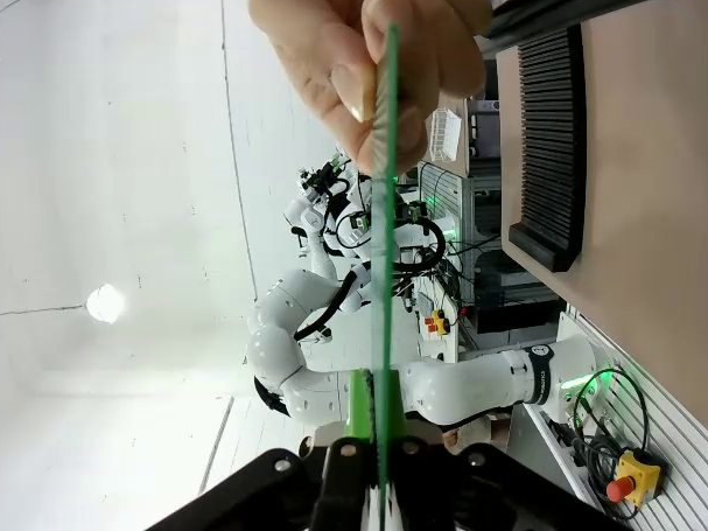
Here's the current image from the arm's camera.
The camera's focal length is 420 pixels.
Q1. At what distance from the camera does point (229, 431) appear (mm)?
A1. 3591

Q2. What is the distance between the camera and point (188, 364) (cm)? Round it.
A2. 456

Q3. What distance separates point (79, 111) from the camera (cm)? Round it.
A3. 407

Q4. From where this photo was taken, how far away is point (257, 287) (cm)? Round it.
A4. 521

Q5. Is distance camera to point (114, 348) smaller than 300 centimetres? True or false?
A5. false

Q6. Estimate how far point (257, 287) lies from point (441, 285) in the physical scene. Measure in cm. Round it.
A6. 348

